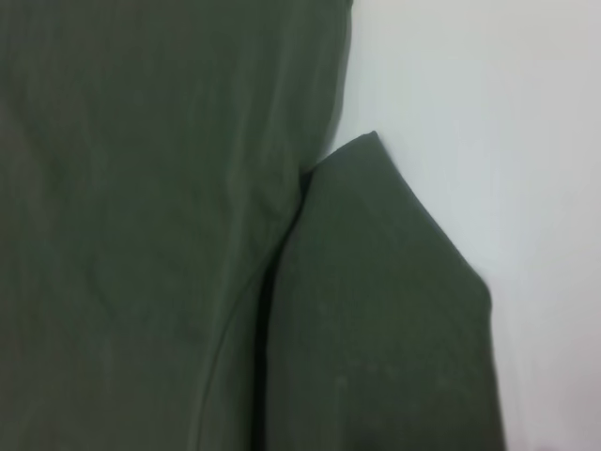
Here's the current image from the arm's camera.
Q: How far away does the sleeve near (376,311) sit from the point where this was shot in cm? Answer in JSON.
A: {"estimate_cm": 23.3}
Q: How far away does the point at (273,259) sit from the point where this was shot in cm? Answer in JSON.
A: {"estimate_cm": 25.9}
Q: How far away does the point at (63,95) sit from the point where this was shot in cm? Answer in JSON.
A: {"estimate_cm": 34.9}
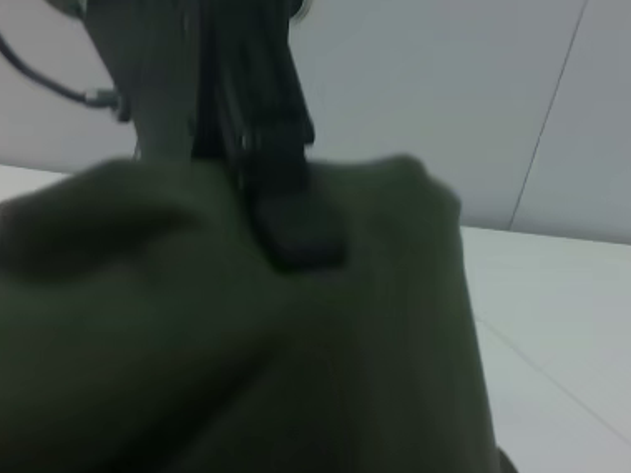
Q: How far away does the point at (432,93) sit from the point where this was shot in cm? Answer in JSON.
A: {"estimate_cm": 92.5}
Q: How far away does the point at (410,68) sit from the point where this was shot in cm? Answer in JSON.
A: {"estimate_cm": 90.6}
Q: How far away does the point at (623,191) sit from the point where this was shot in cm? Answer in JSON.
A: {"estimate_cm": 105.7}
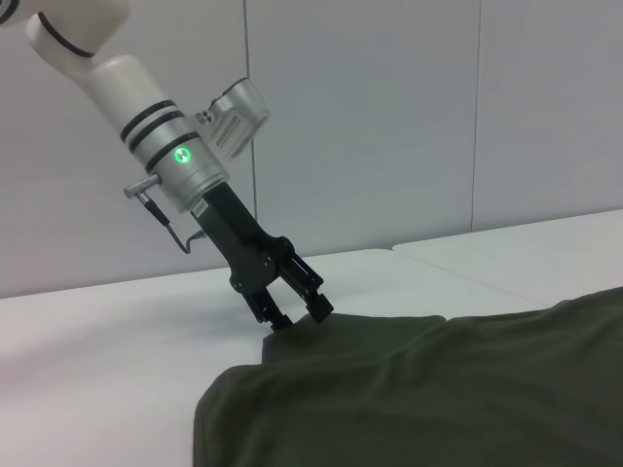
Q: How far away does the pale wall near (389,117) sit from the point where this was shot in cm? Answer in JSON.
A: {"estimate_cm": 91.7}
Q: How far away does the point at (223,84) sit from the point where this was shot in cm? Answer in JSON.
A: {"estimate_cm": 80.1}
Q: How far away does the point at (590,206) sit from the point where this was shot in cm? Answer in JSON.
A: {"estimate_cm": 113.8}
